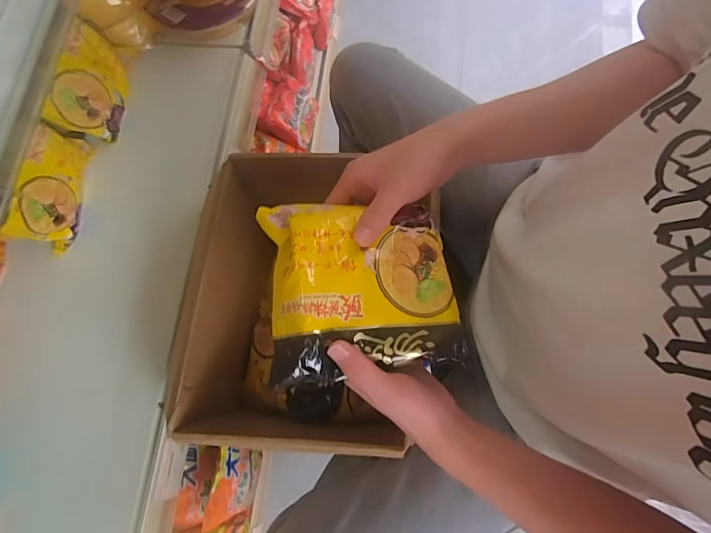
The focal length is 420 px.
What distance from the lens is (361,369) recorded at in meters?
0.301

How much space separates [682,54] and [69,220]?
0.678m

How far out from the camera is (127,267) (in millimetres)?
607

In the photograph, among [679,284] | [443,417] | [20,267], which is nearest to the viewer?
[679,284]

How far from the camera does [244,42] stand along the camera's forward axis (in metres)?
0.665

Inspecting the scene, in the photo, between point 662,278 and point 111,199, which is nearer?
point 662,278

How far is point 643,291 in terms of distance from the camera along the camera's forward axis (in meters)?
0.227

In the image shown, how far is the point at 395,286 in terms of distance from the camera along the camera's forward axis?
0.324 m

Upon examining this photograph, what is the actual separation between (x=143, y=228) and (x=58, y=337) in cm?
18.3

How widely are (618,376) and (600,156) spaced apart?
0.143 metres

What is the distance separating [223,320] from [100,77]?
397 millimetres

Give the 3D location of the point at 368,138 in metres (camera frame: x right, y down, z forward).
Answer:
(0.017, -0.168, 0.555)

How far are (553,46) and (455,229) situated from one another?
3.666 feet

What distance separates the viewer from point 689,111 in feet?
0.691

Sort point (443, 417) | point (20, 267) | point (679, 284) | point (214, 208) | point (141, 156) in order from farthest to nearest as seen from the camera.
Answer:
1. point (141, 156)
2. point (20, 267)
3. point (214, 208)
4. point (443, 417)
5. point (679, 284)

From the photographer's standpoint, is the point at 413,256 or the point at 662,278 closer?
the point at 662,278

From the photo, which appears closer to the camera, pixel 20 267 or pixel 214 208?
pixel 214 208

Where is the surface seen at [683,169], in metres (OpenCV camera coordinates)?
(0.166, -0.049, 0.213)

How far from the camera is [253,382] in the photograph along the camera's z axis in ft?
1.928

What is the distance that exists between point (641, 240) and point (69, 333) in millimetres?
661

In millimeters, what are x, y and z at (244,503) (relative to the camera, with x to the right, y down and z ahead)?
(-201, 427, 771)

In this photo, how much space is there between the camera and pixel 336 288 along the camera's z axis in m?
0.305

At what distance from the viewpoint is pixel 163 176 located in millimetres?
636
